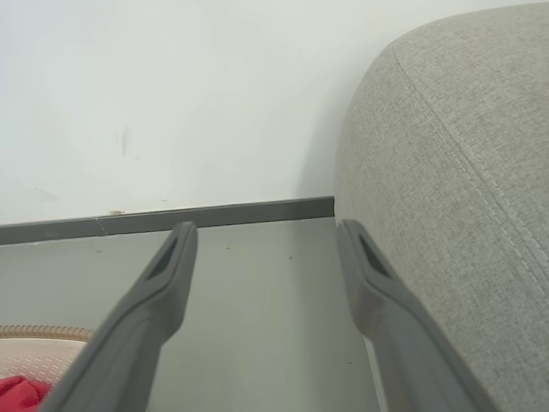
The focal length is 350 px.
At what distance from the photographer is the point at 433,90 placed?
0.250 meters

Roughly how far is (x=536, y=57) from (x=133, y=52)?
0.371 meters

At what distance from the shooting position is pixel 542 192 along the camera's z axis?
16.6 centimetres

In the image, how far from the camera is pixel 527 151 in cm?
18.2

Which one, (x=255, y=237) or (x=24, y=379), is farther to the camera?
(x=255, y=237)

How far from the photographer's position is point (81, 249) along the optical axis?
0.597 meters

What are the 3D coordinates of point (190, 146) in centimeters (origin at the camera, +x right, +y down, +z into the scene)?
(-11.9, -8.4, 49.7)

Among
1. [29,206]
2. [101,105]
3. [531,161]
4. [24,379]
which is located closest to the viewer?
[531,161]

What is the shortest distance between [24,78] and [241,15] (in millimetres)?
270

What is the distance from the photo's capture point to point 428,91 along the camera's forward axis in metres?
0.253

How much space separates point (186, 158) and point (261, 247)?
0.193 metres

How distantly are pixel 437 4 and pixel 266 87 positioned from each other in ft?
0.653

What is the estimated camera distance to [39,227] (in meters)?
0.590

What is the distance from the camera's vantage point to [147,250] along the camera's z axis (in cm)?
58.8

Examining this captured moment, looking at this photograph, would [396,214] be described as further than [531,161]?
Yes

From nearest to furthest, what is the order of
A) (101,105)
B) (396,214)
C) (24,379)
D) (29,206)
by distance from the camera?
1. (396,214)
2. (24,379)
3. (101,105)
4. (29,206)

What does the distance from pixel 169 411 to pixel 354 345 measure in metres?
0.252

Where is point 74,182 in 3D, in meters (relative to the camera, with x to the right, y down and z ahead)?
(-0.312, -0.037, 0.529)

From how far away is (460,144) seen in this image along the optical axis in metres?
0.210

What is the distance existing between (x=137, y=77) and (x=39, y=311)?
0.390 metres

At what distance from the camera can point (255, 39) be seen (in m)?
0.396

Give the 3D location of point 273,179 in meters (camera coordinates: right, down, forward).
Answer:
(-0.002, -0.041, 0.554)

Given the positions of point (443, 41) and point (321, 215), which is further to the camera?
point (321, 215)
